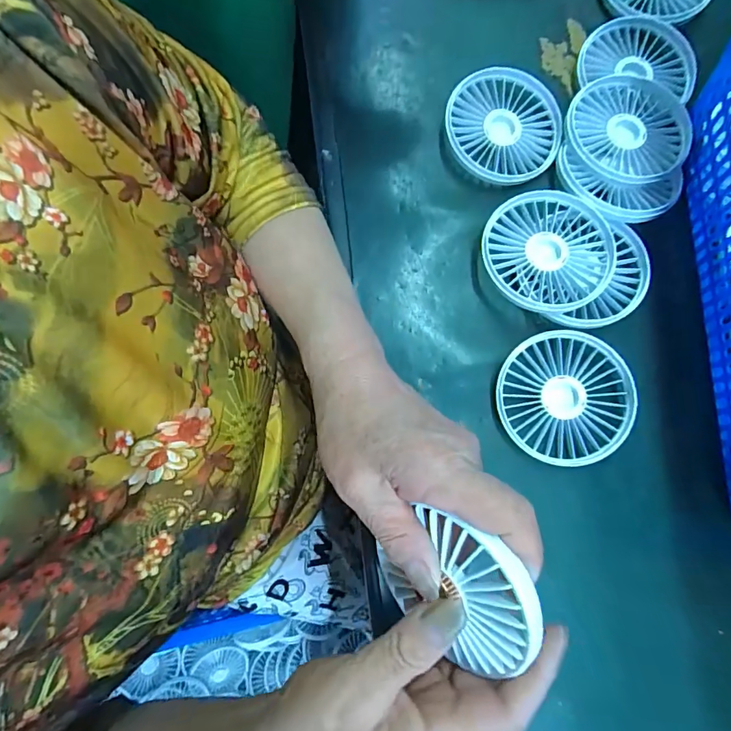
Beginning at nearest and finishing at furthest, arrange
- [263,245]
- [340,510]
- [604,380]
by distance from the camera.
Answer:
[263,245] → [604,380] → [340,510]

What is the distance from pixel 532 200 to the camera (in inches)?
12.99

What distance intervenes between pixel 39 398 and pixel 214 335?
0.082 m

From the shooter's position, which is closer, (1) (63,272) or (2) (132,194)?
(1) (63,272)

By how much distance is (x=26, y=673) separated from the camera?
186 mm

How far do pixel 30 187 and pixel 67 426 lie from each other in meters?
0.083

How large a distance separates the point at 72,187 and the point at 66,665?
7.76 inches

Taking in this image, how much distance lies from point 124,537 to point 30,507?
6.0 centimetres

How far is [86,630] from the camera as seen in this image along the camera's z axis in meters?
0.200

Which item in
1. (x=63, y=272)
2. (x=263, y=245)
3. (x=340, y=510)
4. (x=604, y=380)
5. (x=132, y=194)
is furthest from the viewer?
(x=340, y=510)

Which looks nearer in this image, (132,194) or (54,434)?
(54,434)

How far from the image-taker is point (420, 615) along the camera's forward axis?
20.2 centimetres

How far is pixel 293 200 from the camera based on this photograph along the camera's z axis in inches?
10.95

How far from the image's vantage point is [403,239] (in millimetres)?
342

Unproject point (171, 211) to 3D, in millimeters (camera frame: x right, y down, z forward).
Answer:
(-88, -70, 207)

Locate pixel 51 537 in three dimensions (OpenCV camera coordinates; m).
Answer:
(-0.120, 0.065, 0.175)

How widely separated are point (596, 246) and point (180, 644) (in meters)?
0.637

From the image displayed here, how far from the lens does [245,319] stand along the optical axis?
10.00 inches

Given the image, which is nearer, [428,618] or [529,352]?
[428,618]

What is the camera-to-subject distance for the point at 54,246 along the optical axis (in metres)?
0.158

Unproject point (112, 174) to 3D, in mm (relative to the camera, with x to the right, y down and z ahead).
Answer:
(-100, -76, 182)

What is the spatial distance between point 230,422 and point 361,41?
0.330 m

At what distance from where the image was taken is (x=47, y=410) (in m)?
0.161
